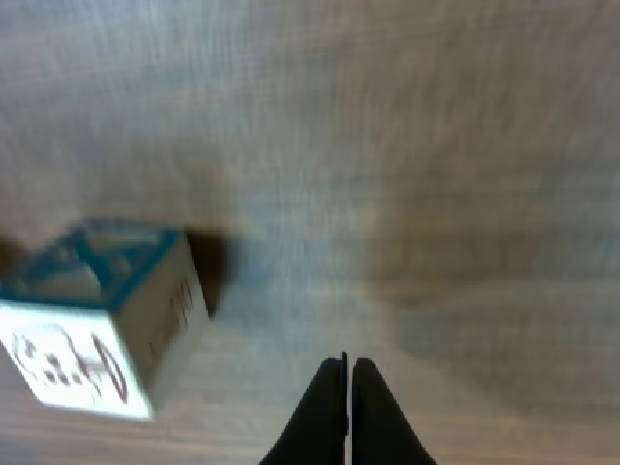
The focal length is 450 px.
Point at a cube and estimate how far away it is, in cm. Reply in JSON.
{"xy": [96, 313], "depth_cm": 8.1}
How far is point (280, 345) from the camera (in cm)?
11.9
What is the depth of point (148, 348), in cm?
9.2
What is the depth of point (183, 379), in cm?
13.5
